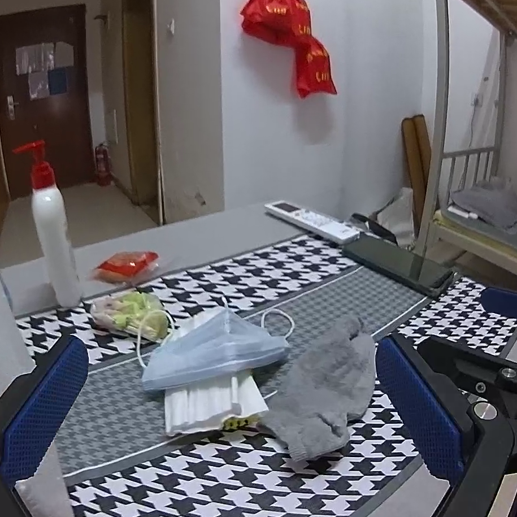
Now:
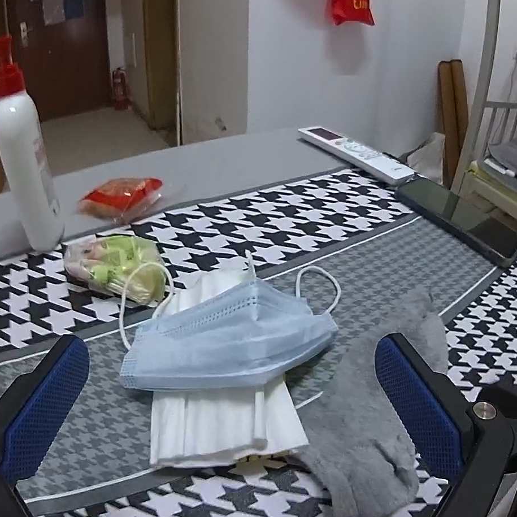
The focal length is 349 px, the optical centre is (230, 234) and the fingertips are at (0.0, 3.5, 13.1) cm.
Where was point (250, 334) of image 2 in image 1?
[225, 341]
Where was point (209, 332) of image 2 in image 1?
[199, 346]
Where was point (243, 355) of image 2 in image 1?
[221, 354]
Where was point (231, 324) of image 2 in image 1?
[213, 338]
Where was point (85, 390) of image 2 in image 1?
[113, 396]
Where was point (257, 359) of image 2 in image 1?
[230, 356]
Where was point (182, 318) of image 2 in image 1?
[181, 341]
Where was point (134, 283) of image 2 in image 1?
[145, 325]
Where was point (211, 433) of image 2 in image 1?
[205, 407]
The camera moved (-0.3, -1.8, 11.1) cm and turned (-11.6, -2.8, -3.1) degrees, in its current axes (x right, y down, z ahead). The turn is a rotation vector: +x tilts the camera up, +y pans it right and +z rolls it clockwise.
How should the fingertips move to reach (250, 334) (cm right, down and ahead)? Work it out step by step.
In image 1: (225, 341)
Lens distortion: small
With the camera's turn undone = (225, 341) rotated by (11.6, 2.8, 3.1) degrees = (238, 267)
Shift in y = 267 − 334 = -67 px
Pixels from centre = 267 − 234 = 33 px
Depth = (focal length × move down − pixels from centre × move ahead) / shift = (349 × (-1.8) − 33 × 11.1) / (-67) = (-628.2 − 366.3) / (-67) = -994.5 / (-67) = 14.8 cm
Right of the camera ≈ 0.9 cm
Down from the camera ≈ 4.4 cm
Offset = (right, down, depth) − fingertips = (0.9, 4.4, 14.8) − (0.0, 3.5, 13.1) = (0.9, 0.9, 1.7) cm
Is that point where the fingertips would close? maybe
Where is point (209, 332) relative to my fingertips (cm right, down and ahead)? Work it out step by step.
In image 1: (199, 346)
Lens distortion: small
With the camera's turn undone = (199, 346) rotated by (11.6, 2.8, 3.1) degrees = (213, 270)
Shift in y = 270 − 332 = -62 px
Pixels from centre = 270 − 234 = 36 px
Depth = (focal length × move down − pixels from centre × move ahead) / shift = (349 × (-1.8) − 36 × 11.1) / (-62) = (-628.2 − 399.6) / (-62) = -1027.8 / (-62) = 16.6 cm
Right of the camera = (x − centre x) × depth / focal length = (209 − 230) × 16.6 / 349 = -1.0 cm
Down from the camera = (y − centre y) × depth / focal length = (332 − 234) × 16.6 / 349 = 4.7 cm
Offset = (right, down, depth) − fingertips = (-1.0, 4.7, 16.6) − (0.0, 3.5, 13.1) = (-1.0, 1.2, 3.5) cm
Is that point where the fingertips would close? no
